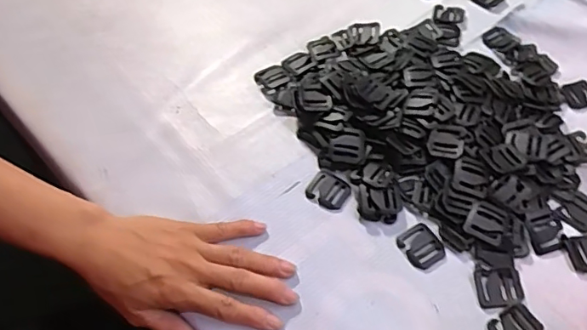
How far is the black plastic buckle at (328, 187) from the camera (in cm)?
44.7
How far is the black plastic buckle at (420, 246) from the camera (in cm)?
41.8
